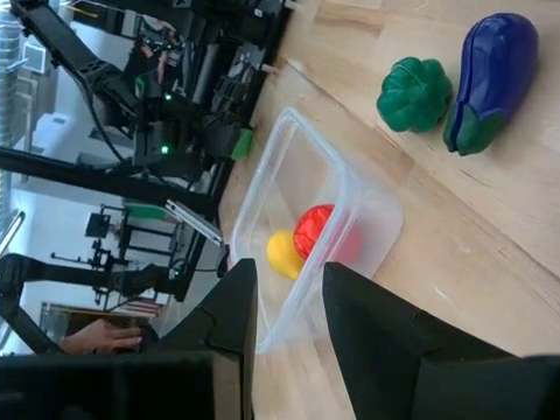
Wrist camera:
Where, left or right, would the dark green toy vegetable near (415, 88) be in a left-right mirrored copy of the picture?
Answer:
left
If this photo were mirrored left-to-right, would the purple toy eggplant near (501, 44) appear on the right or left of the dark green toy vegetable near (415, 88)?
Answer:
left
If the lens is focused on the dark green toy vegetable near (415, 88), should I tell the photographer to turn the focus nearer or farther to sharpen the yellow toy lemon near (286, 261)?
Answer:
farther
To move the purple toy eggplant near (501, 44) onto the spot of the yellow toy lemon near (286, 261) by the shortest path, which way does it go in the image, left or right?
Answer:
left
